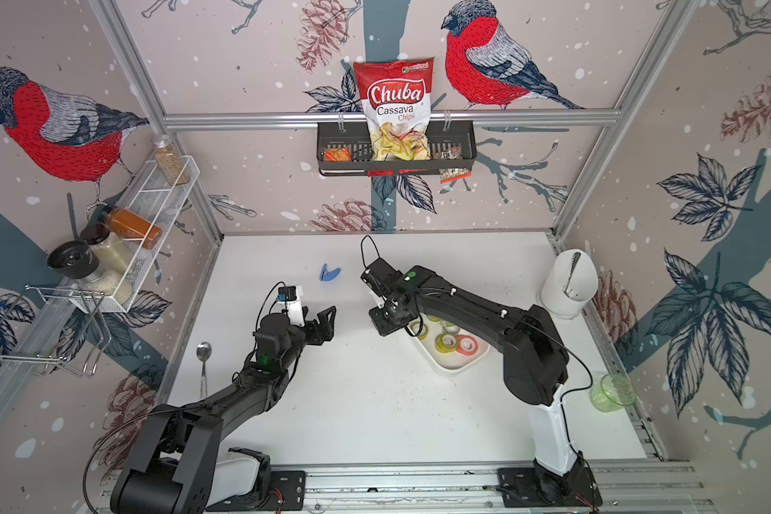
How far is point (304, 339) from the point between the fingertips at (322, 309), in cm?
12.2
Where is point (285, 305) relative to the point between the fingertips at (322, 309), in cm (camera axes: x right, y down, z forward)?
-6.2, -2.6, -12.2
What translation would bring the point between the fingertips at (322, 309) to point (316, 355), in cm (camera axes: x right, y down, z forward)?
-2.4, 12.9, 6.1
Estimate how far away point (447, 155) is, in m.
0.924
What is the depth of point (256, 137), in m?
1.020
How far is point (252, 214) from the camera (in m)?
1.219
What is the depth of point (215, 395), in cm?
54.5
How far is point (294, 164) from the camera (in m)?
1.088
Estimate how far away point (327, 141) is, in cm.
95.5
